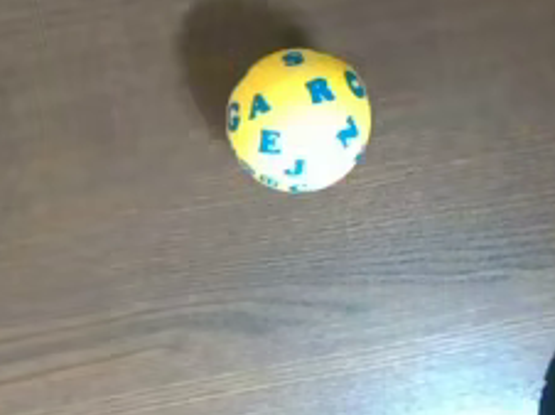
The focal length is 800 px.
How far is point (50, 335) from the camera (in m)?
0.399
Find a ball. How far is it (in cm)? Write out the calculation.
Position in the image: (300, 96)
Edges: (227, 121), (369, 121)
Size in the image = 369 - 227 = 142 px
Actual size ≈ 6.3 cm
Distance = focal length * actual size / size in the image = 800 * 6.3 / 142 = 35.5 cm
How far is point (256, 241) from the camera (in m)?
0.404
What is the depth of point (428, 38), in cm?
41.1
